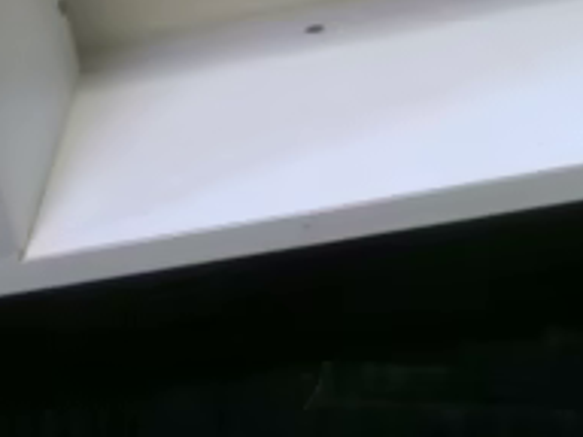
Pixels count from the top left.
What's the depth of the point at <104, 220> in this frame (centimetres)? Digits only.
32.9
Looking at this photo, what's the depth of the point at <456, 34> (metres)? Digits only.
0.423
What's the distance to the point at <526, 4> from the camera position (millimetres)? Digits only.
441
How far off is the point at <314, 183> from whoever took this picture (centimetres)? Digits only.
32.9
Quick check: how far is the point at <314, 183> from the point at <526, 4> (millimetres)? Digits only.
166
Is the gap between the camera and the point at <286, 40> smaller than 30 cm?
No
